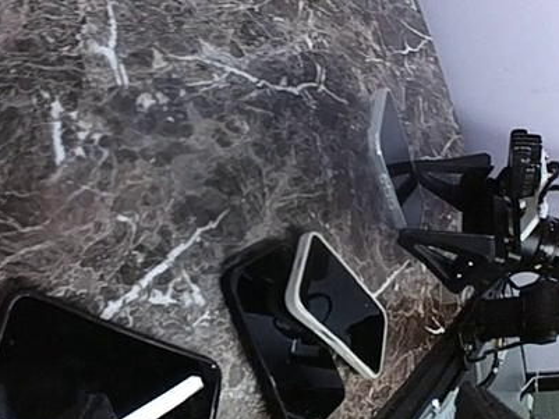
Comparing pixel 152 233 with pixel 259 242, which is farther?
pixel 259 242

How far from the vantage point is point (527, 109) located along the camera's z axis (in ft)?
2.457

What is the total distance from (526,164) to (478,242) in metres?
0.074

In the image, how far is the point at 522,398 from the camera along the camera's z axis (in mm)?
813

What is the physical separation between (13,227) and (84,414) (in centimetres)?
18.1

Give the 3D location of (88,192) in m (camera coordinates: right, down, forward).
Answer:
(-0.113, -0.009, 0.268)

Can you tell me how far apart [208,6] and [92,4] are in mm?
112

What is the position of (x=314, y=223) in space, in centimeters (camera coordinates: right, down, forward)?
(3.1, 1.2, 42.1)

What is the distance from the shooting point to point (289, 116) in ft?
1.384

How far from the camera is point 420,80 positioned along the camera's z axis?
0.671 meters

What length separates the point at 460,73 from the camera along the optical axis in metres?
0.810

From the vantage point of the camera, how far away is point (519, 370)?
2.699ft

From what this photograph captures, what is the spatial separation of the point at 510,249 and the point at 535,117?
1.650 feet

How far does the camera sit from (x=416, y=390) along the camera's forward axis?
511mm

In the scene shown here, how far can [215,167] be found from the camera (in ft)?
1.138

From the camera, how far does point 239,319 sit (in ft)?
1.077

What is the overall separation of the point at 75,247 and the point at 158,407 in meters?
0.106

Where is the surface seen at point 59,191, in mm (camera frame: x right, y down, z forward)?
(-125, -9, 253)

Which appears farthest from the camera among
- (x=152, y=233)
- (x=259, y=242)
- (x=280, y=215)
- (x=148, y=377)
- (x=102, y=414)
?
(x=280, y=215)

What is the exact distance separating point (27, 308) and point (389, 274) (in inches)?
14.87

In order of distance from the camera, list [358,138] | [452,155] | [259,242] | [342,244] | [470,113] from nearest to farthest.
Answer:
[259,242]
[342,244]
[358,138]
[452,155]
[470,113]

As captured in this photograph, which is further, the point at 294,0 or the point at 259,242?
the point at 294,0

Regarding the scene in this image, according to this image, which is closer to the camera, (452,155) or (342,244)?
(342,244)
